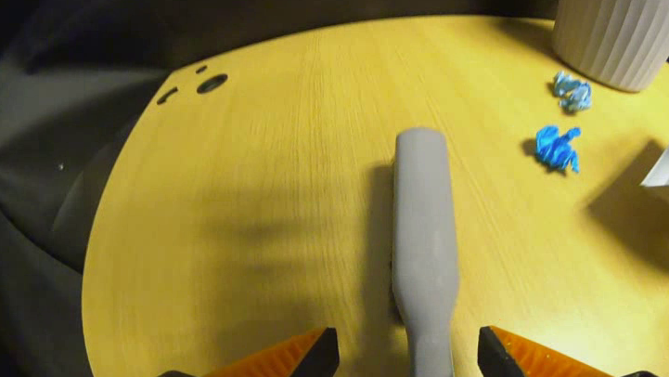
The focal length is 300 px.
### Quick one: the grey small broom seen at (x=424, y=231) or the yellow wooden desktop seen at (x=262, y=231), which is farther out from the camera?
the yellow wooden desktop

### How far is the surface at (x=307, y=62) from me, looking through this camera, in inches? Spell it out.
fifteen inches

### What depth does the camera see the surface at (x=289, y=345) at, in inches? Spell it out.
five inches

